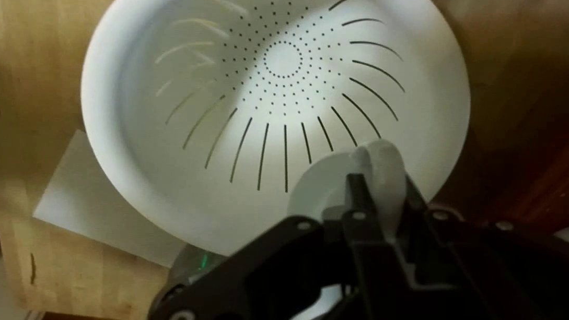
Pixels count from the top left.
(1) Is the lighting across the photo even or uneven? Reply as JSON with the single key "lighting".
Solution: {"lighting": "uneven"}
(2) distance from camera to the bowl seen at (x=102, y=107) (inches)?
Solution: 10.2 inches or so.
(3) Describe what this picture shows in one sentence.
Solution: A black robotic gripper reaches toward a smooth white object over a large white colander with holes and slots, which sits on a wooden surface with a flat white sheet partly beneath it.
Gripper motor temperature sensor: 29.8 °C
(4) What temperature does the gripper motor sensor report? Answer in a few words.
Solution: 29.8 °C
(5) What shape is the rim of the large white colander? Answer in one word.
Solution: Round
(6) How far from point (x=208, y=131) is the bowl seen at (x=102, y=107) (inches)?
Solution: Estimated: 5.8 inches.
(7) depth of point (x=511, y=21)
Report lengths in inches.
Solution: Around 14.7 inches.
